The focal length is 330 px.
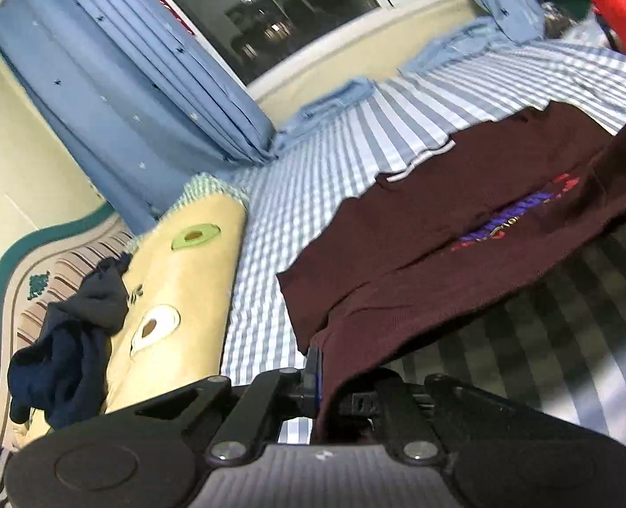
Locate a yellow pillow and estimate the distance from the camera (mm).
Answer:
(181, 288), 673 mm

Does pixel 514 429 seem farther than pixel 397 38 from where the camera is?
No

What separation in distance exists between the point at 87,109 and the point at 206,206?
101.2 cm

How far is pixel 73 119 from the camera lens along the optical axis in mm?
1213

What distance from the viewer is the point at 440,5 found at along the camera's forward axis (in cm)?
106.8

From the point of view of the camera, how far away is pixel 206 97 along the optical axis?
1173 millimetres

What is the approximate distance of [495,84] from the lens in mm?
727

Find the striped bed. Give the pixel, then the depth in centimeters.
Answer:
(322, 170), 94.3 centimeters

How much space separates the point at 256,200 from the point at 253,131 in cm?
36.2

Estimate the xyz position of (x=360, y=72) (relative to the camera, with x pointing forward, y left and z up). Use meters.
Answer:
(1.296, -0.201, 0.813)

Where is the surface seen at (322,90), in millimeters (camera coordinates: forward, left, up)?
(1344, -35, 736)

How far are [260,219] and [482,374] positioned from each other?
78.3 centimetres

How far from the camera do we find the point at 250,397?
82 millimetres

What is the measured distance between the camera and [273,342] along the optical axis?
55.2 cm

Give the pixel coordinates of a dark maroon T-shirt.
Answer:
(445, 218)

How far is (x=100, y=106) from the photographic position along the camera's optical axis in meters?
1.223

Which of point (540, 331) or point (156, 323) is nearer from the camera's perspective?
point (540, 331)

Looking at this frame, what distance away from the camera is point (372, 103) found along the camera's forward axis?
1153 mm

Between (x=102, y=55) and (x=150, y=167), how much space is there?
64.5 cm

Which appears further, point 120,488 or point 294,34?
point 294,34
